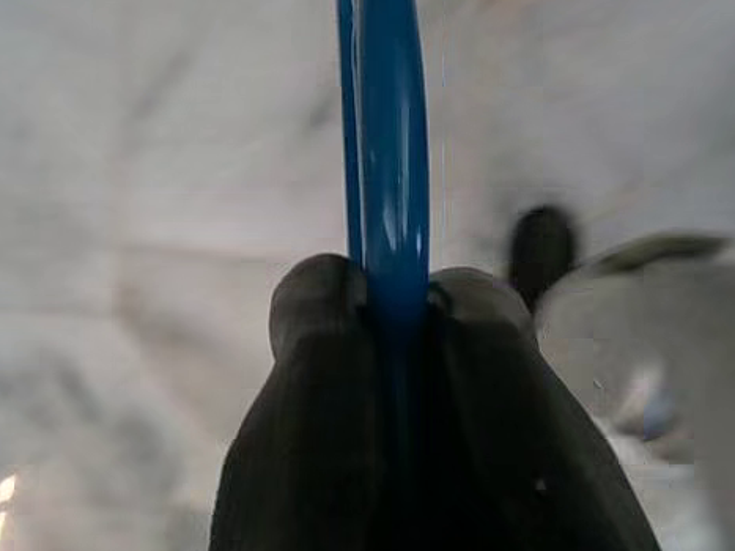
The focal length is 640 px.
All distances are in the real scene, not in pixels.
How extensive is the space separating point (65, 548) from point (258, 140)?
597mm

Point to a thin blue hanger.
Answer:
[383, 88]

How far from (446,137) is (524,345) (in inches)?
22.97

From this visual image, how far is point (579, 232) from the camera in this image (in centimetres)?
64.1

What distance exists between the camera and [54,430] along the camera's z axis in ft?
2.656

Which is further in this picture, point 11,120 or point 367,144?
point 11,120

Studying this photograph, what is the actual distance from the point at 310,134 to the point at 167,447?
1.375 feet

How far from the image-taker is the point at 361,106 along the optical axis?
0.085 meters

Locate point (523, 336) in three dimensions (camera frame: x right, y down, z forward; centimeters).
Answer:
(1.8, 0.7, 7.6)

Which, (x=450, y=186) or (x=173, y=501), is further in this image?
(x=173, y=501)

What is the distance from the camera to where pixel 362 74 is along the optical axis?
0.086m

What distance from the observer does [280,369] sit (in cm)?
7.2

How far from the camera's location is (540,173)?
2.073 ft

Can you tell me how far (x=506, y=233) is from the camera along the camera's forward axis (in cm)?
64.6

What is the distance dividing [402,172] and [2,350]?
2.842 feet

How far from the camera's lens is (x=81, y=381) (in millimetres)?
790

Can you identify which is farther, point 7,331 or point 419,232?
point 7,331

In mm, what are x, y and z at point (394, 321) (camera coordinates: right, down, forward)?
(3, 6, 81)
